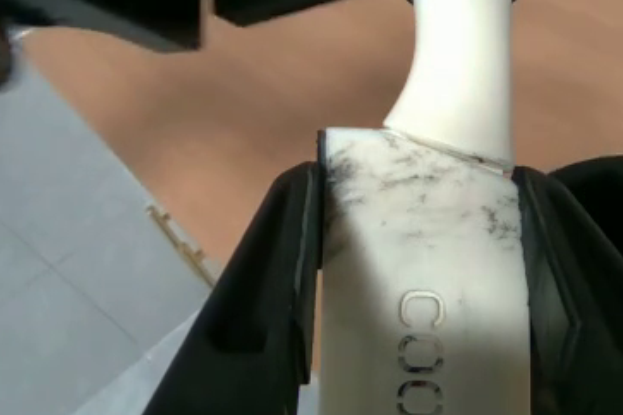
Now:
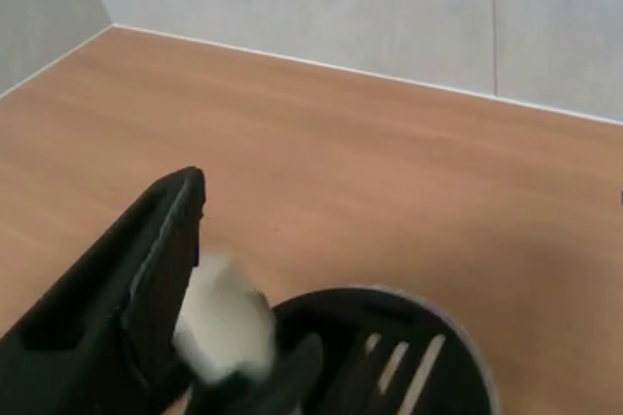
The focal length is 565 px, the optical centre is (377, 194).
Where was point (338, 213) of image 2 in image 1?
[550, 107]
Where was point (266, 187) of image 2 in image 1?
hidden
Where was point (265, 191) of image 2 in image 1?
hidden
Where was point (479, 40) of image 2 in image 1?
out of view
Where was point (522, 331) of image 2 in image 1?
out of view
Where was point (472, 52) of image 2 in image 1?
out of view
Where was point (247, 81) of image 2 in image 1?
out of view
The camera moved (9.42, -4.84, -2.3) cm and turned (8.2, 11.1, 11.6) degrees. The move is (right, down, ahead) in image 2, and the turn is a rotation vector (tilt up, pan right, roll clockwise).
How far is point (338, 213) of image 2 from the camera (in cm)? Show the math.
Match in image 1: (550, 107)
Lens distortion: small
With the camera's turn undone = (550, 107) rotated by (-8.2, -11.1, -11.6) degrees = (423, 169)
Shift in x = 423 - 338 = 85 px
Pixels from centre = 423 - 377 = 46 px
Depth = (focal length * move right - pixels from centre * move ahead) / shift = (565 * 9.42 - 46 * (-2.3)) / 85 = (5322.3 - (-105.8)) / 85 = 5428.1 / 85 = 63.9 cm
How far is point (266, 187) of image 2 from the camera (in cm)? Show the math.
Match in image 1: hidden, so can't triangulate
Estimated depth ~ 69.6 cm
